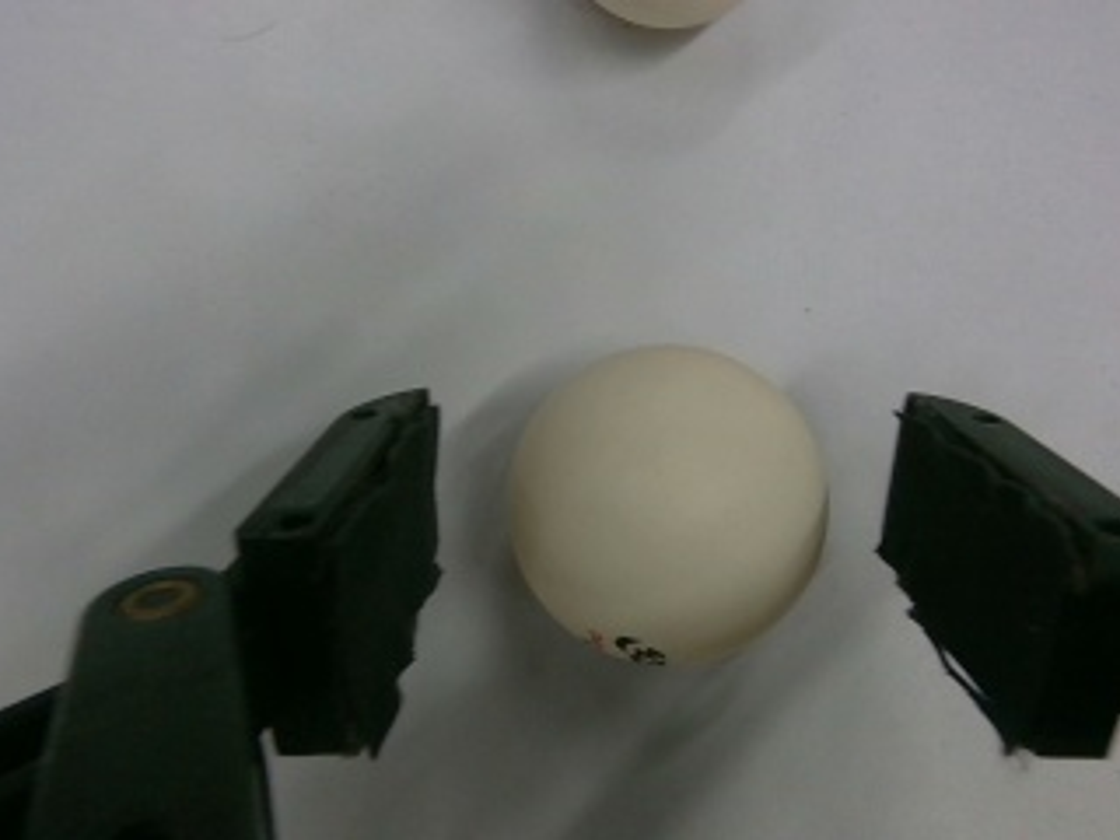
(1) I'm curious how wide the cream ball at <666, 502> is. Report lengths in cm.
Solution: 3.7 cm
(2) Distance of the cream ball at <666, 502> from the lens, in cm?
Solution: 8.1 cm
